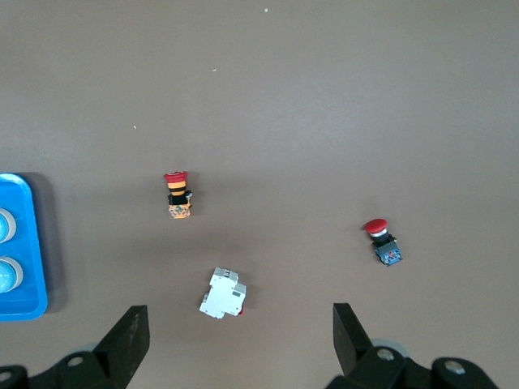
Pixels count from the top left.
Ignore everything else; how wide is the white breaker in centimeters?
Around 6.2 centimetres

